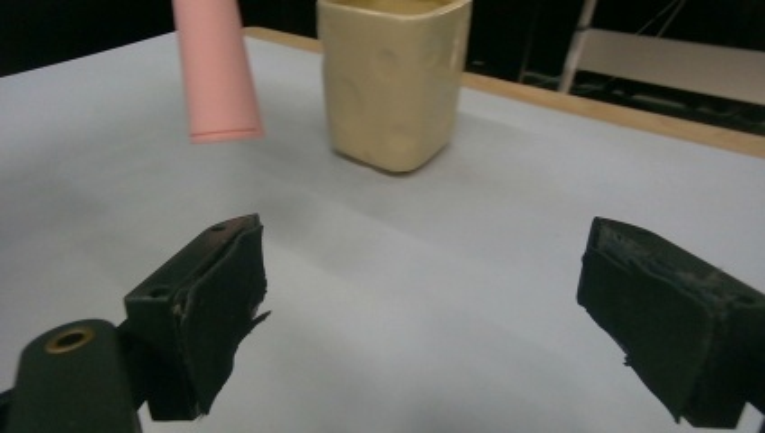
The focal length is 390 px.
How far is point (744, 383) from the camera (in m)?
0.063
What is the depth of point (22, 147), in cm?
32.3
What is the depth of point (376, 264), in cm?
22.4
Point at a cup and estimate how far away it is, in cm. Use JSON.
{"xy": [388, 82], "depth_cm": 24.1}
